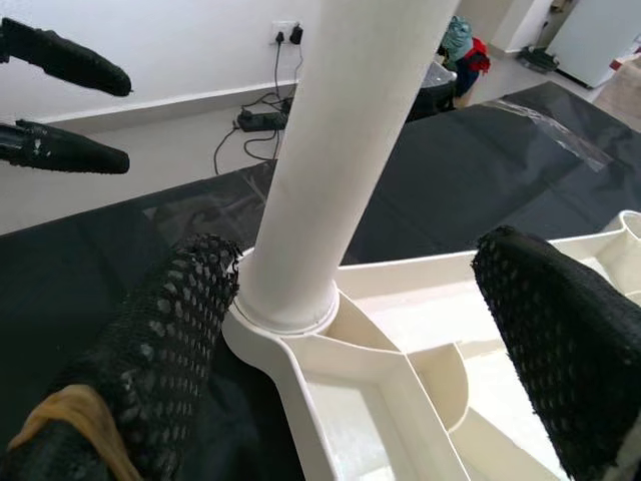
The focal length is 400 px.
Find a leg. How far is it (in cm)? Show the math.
Pixel: (352, 130)
Edge pixels: (286, 133), (380, 172)
Size in the image = √((380 - 286)² + (172 - 133)²) = 102 px
Physical size ≈ 3.5 cm
Depth = focal length · physical size / size in the image = 400 · 3.5 / 102 = 13.7 cm
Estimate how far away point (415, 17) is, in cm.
11.1
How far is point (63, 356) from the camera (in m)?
0.17
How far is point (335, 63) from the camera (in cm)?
11.7
